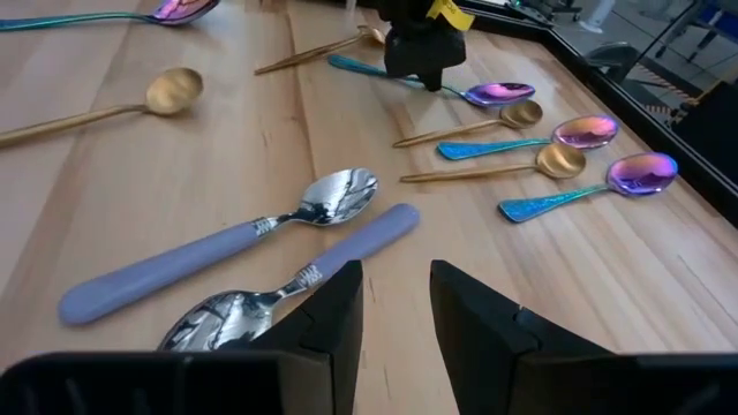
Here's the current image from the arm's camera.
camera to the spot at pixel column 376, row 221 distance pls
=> 22.7 cm.
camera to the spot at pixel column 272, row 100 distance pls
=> 29.3 cm.
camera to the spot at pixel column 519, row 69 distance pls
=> 47.8 cm.
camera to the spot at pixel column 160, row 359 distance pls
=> 3.4 cm.
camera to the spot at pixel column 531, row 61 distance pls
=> 51.0 cm.
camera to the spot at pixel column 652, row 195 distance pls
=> 34.9 cm.
